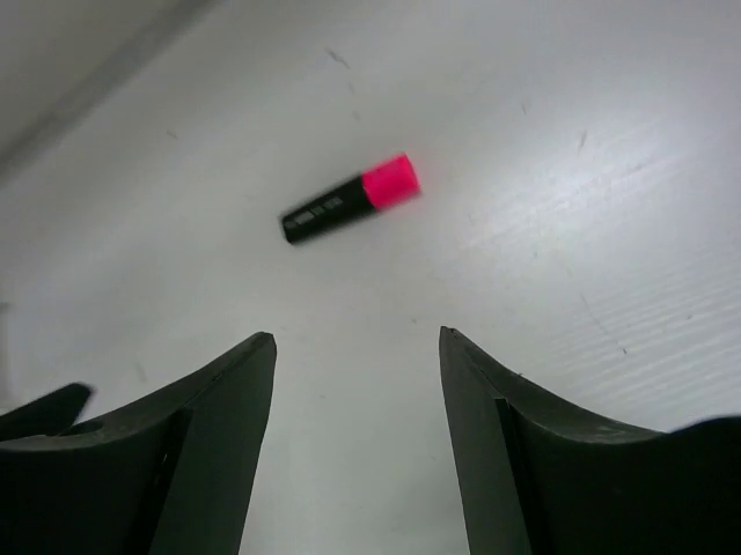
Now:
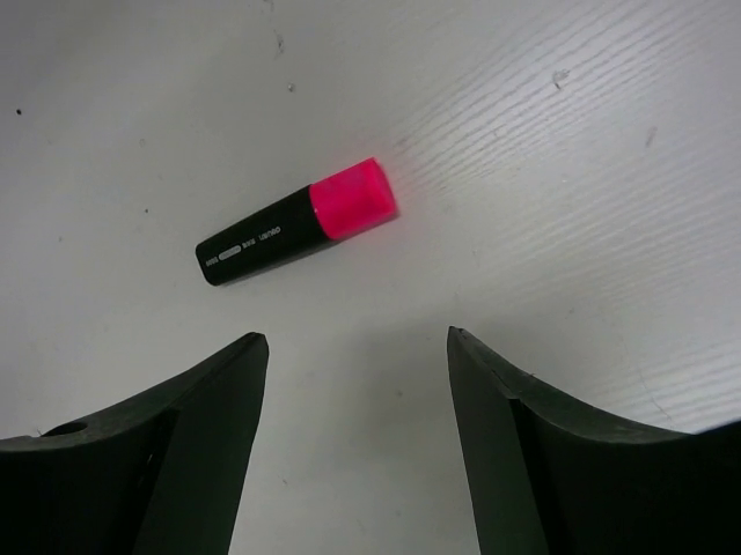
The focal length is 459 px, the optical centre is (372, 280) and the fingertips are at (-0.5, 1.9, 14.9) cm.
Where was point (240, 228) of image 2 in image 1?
[314, 202]
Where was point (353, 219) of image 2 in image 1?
[391, 195]
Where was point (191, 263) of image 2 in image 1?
[276, 230]
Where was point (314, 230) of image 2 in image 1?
[363, 203]
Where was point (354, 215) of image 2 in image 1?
[391, 191]
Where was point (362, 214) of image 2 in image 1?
[397, 192]
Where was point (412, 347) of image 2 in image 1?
[426, 286]
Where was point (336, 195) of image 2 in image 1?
[380, 179]
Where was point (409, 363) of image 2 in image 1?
[423, 298]
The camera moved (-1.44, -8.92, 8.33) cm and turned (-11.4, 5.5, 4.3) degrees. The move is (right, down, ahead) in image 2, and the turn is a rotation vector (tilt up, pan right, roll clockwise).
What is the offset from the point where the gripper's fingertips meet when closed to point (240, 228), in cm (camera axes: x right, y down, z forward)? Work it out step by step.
In image 1: (314, 202)
Lens distortion: small
Without the rotation = (314, 202) rotated by (11.4, -5.5, -4.3) degrees = (254, 108)
Shift in y = 108 − 228 = -120 px
Pixels from centre = 108 − 280 = -172 px
Depth = (focal length × move down − pixels from centre × move ahead) ÷ shift = (459 × (-8.92) − (-172) × 8.33) ÷ (-120) = (-4094.28 − (-1432.76)) ÷ (-120) = -2661.52 ÷ (-120) = 22.2 cm
Right of the camera = (x − centre x) × depth ÷ focal length = (240 − 372) × 22.2 ÷ 459 = -6.4 cm
Down from the camera = (y − centre y) × depth ÷ focal length = (228 − 280) × 22.2 ÷ 459 = -2.5 cm
From the fingertips = (right, down, depth) − fingertips = (-6.4, -2.5, 22.2) − (-0.5, 1.9, 14.9) = (-5.9, -4.4, 7.3) cm
If I closed now, would that point be between the fingertips? no
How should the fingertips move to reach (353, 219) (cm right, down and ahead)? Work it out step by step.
In image 1: (391, 195)
Lens distortion: small
Without the rotation = (391, 195) rotated by (11.4, -5.5, -4.3) degrees = (336, 96)
Shift in y = 96 − 219 = -123 px
Pixels from centre = 96 − 280 = -184 px
Depth = (focal length × move down − pixels from centre × move ahead) ÷ shift = (459 × (-8.92) − (-184) × 8.33) ÷ (-123) = (-4094.28 − (-1532.72)) ÷ (-123) = -2561.56 ÷ (-123) = 20.8 cm
Right of the camera = (x − centre x) × depth ÷ focal length = (353 − 372) × 20.8 ÷ 459 = -0.9 cm
Down from the camera = (y − centre y) × depth ÷ focal length = (219 − 280) × 20.8 ÷ 459 = -2.8 cm
From the fingertips = (right, down, depth) − fingertips = (-0.9, -2.8, 20.8) − (-0.5, 1.9, 14.9) = (-0.4, -4.7, 5.9) cm
If I closed now, would that point be between the fingertips? no
